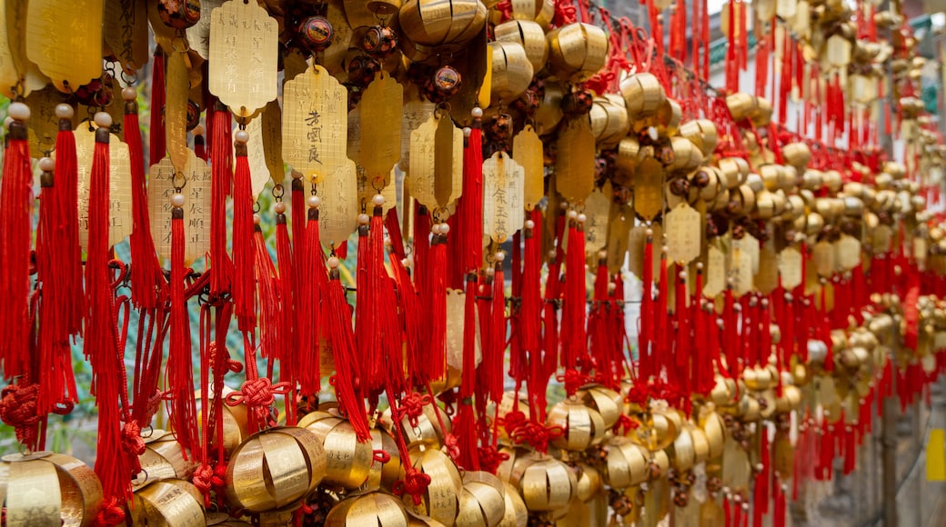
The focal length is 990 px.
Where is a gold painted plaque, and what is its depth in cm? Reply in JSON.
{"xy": [176, 110], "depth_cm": 56.6}
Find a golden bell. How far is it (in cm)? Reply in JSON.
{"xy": [275, 469], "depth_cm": 55.5}
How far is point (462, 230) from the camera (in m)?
0.704
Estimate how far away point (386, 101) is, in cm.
64.0
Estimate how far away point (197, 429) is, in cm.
58.1
